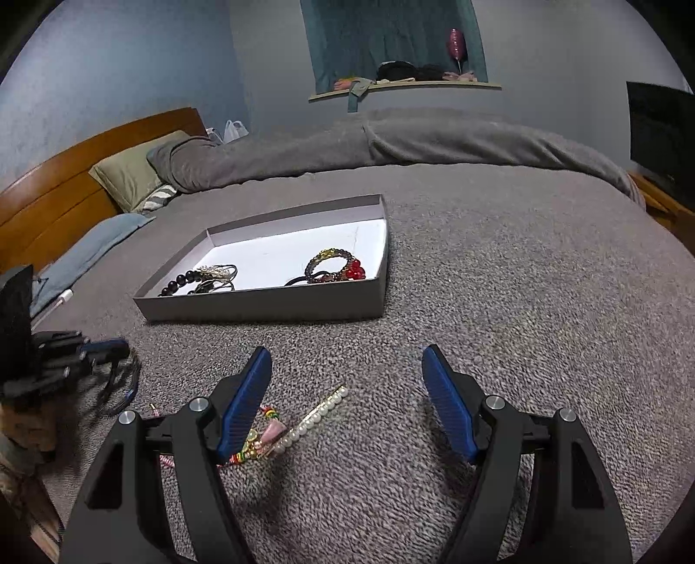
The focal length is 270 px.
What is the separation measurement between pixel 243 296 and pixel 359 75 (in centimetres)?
261.5

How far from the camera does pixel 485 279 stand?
0.206 m

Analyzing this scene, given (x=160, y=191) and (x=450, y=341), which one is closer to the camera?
(x=450, y=341)

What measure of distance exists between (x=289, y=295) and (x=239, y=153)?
93.3 centimetres

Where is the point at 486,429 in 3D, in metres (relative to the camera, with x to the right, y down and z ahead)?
(0.042, 0.043, 0.063)

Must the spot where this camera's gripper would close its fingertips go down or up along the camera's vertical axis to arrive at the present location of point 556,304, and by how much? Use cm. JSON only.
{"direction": "up", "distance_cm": 2.1}

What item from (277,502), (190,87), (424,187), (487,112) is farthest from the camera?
(487,112)

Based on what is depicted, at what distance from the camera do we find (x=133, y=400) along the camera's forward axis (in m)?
0.159

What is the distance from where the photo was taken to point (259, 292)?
0.202 metres

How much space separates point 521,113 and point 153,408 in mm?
2519

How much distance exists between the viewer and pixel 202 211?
25.97 inches

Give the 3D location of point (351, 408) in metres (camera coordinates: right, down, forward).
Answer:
(0.004, 0.069, 0.138)

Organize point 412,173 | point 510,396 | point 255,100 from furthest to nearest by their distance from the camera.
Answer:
point 255,100 → point 412,173 → point 510,396

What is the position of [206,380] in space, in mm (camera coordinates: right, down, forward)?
(-103, 72, 172)

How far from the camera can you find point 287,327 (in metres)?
0.209

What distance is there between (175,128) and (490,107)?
2.334 meters

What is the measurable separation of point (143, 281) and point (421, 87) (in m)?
2.230

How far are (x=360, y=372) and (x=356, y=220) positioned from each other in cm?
23.9

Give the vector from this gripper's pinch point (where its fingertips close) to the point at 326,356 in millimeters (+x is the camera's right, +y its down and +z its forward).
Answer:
(-13, 12, 46)

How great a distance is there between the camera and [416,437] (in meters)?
0.115

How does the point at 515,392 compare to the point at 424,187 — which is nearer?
the point at 515,392

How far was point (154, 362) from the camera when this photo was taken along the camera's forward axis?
19.9cm

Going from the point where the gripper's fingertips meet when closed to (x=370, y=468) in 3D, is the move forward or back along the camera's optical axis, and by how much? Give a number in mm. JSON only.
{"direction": "back", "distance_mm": 23}

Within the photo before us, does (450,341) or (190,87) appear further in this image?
(190,87)

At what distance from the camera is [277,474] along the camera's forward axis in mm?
110

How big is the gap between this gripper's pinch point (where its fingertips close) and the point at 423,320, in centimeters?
8.0

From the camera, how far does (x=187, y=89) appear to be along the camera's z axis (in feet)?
4.445
